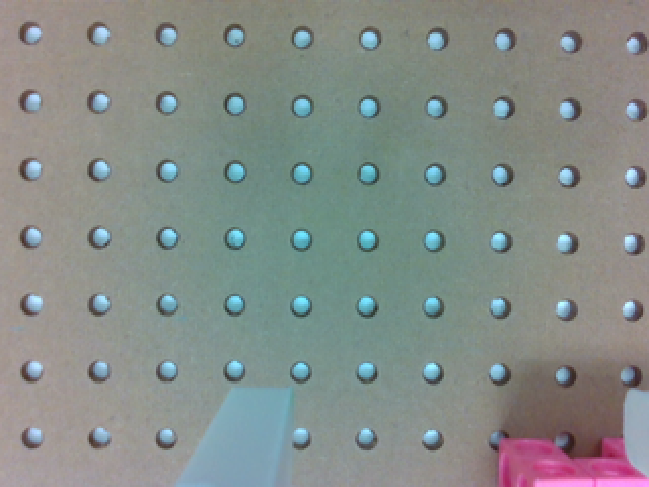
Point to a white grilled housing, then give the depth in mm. I can't tell, because I don't see any white grilled housing.
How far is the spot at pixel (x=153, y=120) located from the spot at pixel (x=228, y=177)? That's roughly 35 millimeters.
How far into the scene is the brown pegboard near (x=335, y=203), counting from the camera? The brown pegboard near (x=335, y=203) sits about 236 millimeters away.
